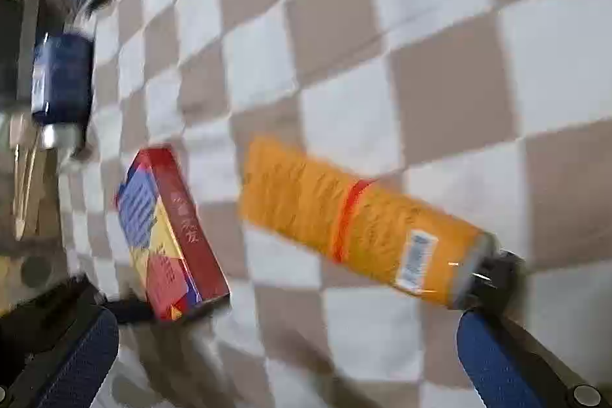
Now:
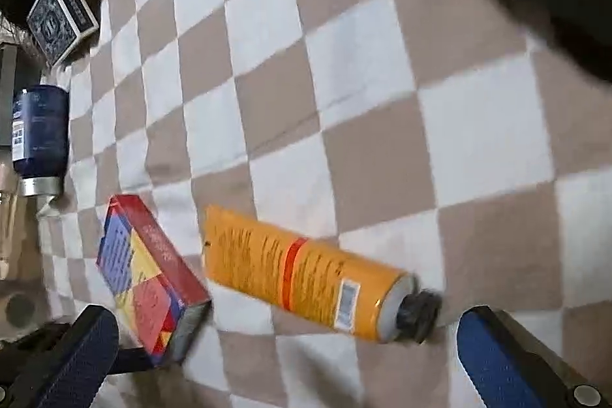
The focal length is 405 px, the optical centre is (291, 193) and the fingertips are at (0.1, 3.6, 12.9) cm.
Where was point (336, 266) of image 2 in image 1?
[406, 215]
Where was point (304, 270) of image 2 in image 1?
[365, 218]
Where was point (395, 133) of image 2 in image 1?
[472, 55]
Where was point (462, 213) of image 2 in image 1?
[548, 143]
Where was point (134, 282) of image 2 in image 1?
[153, 248]
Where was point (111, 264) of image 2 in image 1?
[132, 221]
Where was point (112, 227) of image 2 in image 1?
[135, 183]
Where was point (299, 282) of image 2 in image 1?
[358, 231]
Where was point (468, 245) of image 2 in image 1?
[555, 178]
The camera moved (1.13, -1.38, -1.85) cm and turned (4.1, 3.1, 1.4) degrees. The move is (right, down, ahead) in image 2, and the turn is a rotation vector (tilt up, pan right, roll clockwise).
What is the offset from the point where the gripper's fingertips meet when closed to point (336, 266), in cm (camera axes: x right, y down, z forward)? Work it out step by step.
Same point in image 1: (406, 215)
Lens distortion: small
Without the rotation = (406, 215) rotated by (-4.1, -3.1, -1.4) degrees = (384, 241)
Disparity in x = 384 - 336 = 48 px
Pixels from centre = 384 - 291 = 93 px
Depth = (focal length * move right - pixels from centre * move ahead) / disparity = (405 * 1.13 - 93 * (-1.85)) / 48 = (457.65 - (-172.05)) / 48 = 629.7 / 48 = 13.1 cm
Right of the camera = (x - centre x) * depth / focal length = (336 - 291) * 13.1 / 405 = 1.5 cm
Down from the camera = (y - centre y) * depth / focal length = (266 - 193) * 13.1 / 405 = 2.4 cm
Offset = (right, down, depth) - fingertips = (1.5, 2.4, 13.1) - (0.1, 3.6, 12.9) = (1.4, -1.2, 0.2) cm
Between the fingers? maybe
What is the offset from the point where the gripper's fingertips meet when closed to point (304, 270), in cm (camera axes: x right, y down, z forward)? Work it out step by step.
Same point in image 1: (365, 218)
Lens distortion: small
Without the rotation = (365, 218) rotated by (-4.1, -3.1, -1.4) degrees = (344, 245)
Disparity in x = 344 - 304 = 40 px
Pixels from centre = 344 - 291 = 53 px
Depth = (focal length * move right - pixels from centre * move ahead) / disparity = (405 * 1.13 - 53 * (-1.85)) / 40 = (457.65 - (-98.05)) / 40 = 555.7 / 40 = 13.9 cm
Right of the camera = (x - centre x) * depth / focal length = (304 - 291) * 13.9 / 405 = 0.4 cm
Down from the camera = (y - centre y) * depth / focal length = (270 - 193) * 13.9 / 405 = 2.6 cm
Offset = (right, down, depth) - fingertips = (0.4, 2.6, 13.9) - (0.1, 3.6, 12.9) = (0.3, -1.0, 1.0) cm
Between the fingers? maybe
